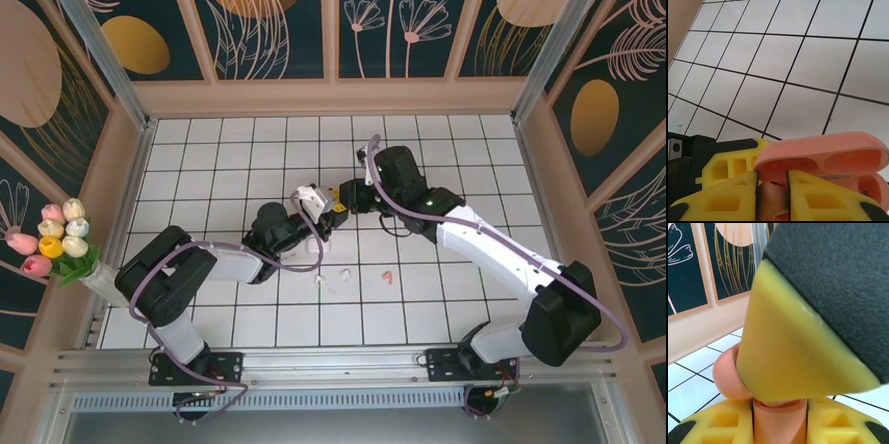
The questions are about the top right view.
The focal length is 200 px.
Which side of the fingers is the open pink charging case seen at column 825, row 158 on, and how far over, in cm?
About 2.2cm to the right.
